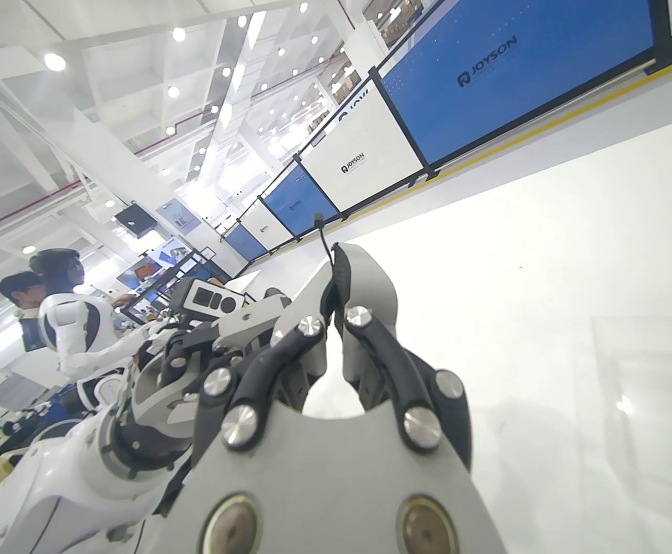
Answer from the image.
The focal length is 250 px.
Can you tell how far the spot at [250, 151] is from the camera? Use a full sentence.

From where the picture was taken, the spot at [250, 151] is about 611.4 cm away.

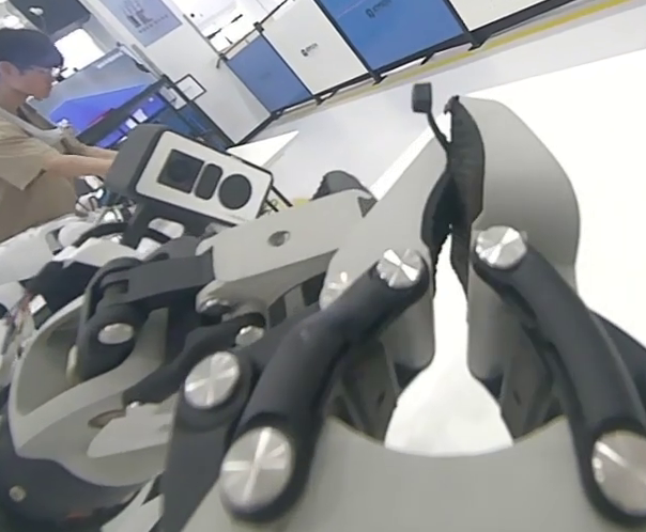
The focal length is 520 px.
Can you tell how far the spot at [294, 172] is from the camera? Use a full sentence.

From where the picture was taken, the spot at [294, 172] is about 303.6 cm away.

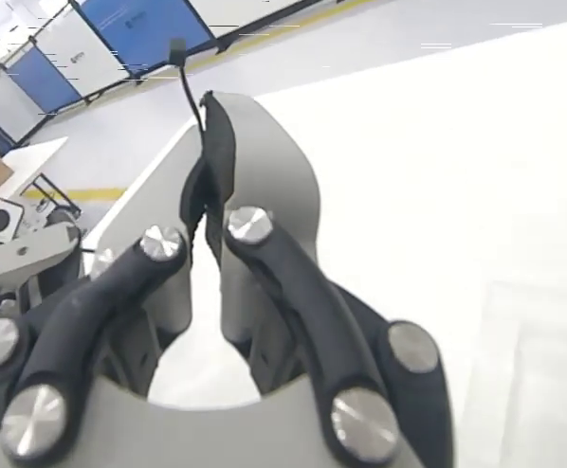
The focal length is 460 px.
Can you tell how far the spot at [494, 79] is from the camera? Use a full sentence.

From where the picture was taken, the spot at [494, 79] is about 42.6 cm away.

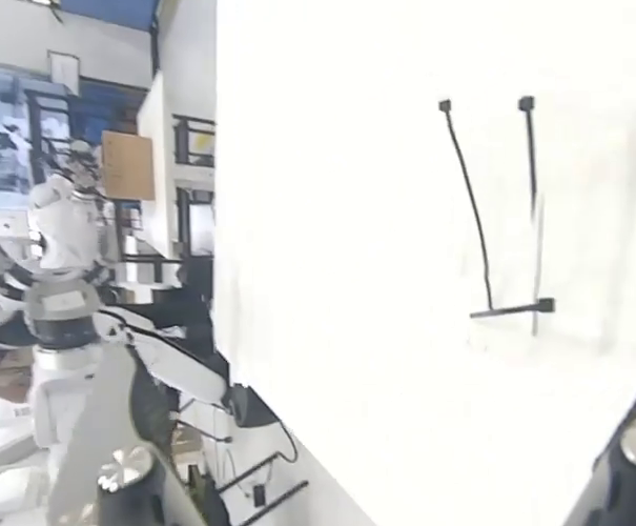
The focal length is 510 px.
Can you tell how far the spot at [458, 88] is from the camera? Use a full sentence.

From where the picture was taken, the spot at [458, 88] is about 24.8 cm away.

